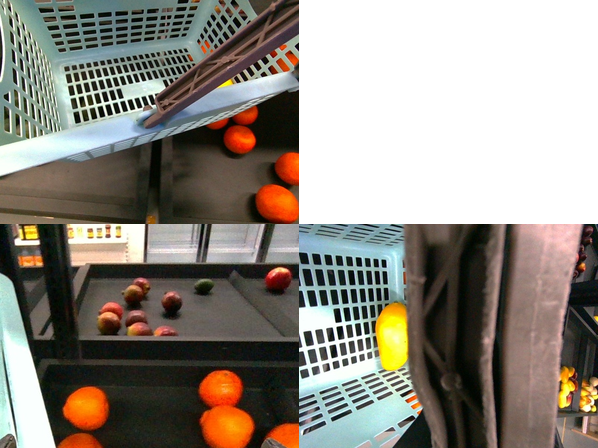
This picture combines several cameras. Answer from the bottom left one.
**What is the lateral distance, with direction, from the gripper tips to the black upright post at x=54, y=272?**
8.8 cm left

